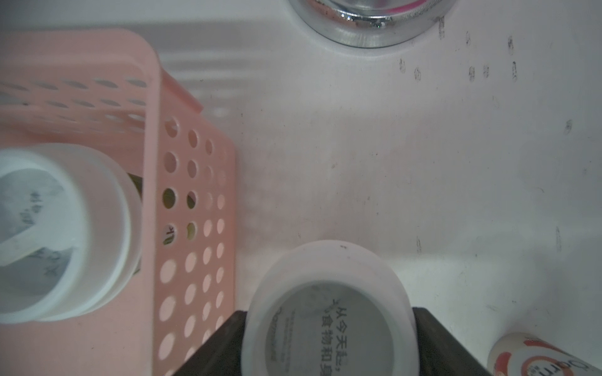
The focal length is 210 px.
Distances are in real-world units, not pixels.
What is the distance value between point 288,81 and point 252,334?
0.518ft

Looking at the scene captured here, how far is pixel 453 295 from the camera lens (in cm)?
15.2

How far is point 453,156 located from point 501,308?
10.8 centimetres

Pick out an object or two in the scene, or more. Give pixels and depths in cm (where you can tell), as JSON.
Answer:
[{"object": "basket", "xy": [151, 195], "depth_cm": 7.4}, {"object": "yogurt cup", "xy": [325, 276]}]

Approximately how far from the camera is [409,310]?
7.6 cm

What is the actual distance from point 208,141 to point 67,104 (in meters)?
0.07

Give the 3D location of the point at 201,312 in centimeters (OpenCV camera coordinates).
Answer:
(-5.7, 5.5, 10.7)

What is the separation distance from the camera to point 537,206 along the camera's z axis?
0.503 feet

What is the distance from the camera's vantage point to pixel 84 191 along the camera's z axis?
8.1 cm

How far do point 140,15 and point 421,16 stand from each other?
0.22m

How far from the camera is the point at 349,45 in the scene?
0.16 meters

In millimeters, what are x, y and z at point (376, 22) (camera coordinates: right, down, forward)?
(43, -113, 146)

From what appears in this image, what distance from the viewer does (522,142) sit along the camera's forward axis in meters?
0.16

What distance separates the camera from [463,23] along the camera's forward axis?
0.530 feet

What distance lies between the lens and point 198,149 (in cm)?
10.2
